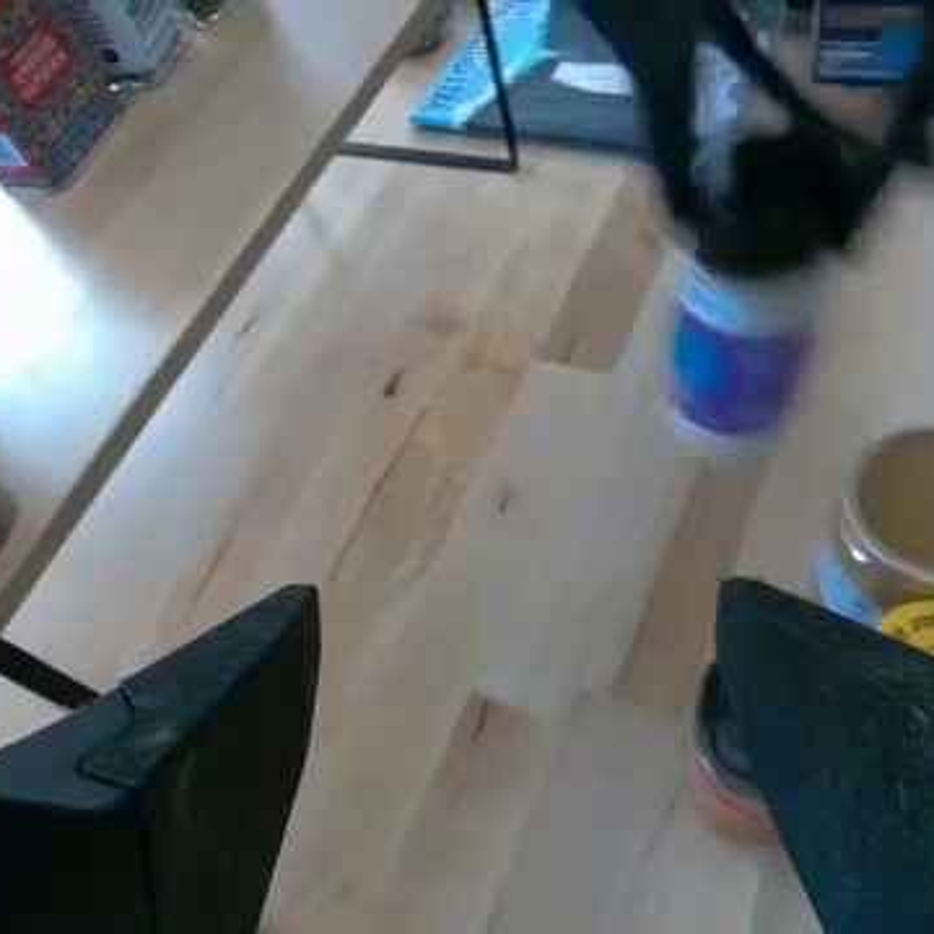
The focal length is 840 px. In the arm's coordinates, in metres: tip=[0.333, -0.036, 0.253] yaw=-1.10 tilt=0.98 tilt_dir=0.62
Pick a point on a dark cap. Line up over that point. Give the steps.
Dark cap: pixel (769, 229)
Going straight down, the gripper lands at: (610, 908)
Error right in the image ≈ 0.068 m
Error up in the image ≈ 0.133 m
Image right, in the arm's axes = (cos(yaw), sin(yaw)) = (cos(-1.10), sin(-1.10)) = (0.454, -0.891)
Image up, in the arm's axes = (-sin(yaw), cos(yaw)) = (0.891, 0.454)
Move = error right × image right + error up × image up = 0.068 × (0.454, -0.891) + 0.133 × (0.891, 0.454) = (0.149, 0.000) m
Target = tip + move = (0.333, -0.036) + (0.149, 0.000) = (0.482, -0.036) m
Distance to move = √(0.149² + 0.000²) = 0.149 m
Already lined up (within 0.02 m)? 0.149 ≥ 0.02, so no
